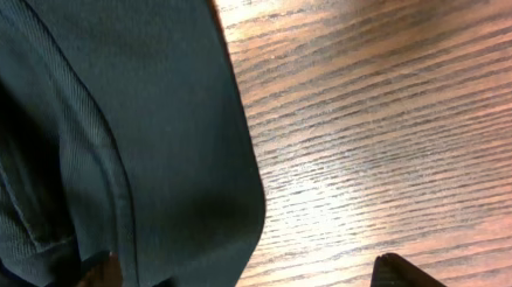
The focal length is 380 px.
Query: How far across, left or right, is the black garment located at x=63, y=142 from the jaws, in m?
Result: left: 0.070
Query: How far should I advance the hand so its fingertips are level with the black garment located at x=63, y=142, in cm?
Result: 5.7
